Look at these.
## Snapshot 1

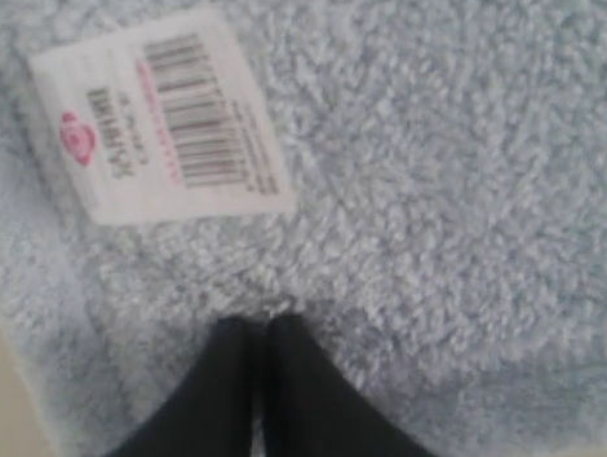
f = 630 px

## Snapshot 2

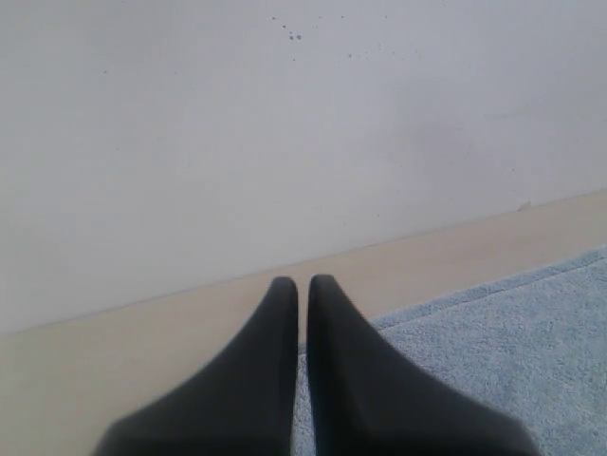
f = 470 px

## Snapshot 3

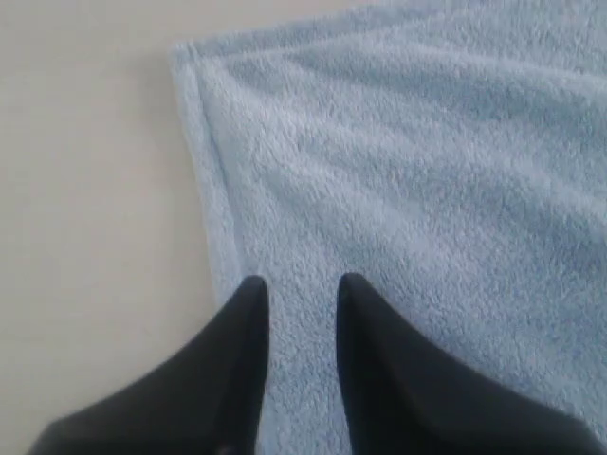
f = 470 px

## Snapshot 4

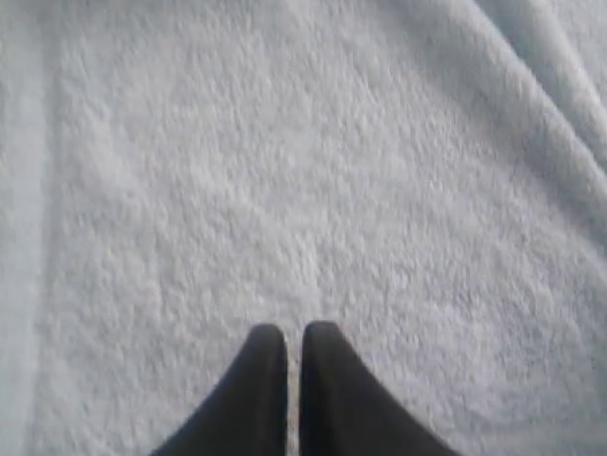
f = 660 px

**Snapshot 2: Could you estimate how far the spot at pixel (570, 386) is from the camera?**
381 mm

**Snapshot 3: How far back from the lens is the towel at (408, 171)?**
269 mm

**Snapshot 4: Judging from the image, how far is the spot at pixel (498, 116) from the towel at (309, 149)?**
87 mm

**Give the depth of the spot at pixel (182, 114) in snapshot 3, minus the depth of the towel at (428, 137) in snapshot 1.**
200 mm

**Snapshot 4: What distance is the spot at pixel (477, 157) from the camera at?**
272 mm

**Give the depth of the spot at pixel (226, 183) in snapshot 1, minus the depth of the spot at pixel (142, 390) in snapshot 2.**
-389 mm

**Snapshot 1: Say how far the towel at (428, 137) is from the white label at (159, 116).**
46 mm

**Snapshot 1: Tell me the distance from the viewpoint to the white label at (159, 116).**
109 mm

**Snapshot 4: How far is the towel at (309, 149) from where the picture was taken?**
248 mm

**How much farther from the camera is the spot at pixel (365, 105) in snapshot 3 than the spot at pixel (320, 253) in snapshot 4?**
53 mm

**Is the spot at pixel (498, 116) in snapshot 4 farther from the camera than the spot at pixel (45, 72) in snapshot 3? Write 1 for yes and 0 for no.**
0

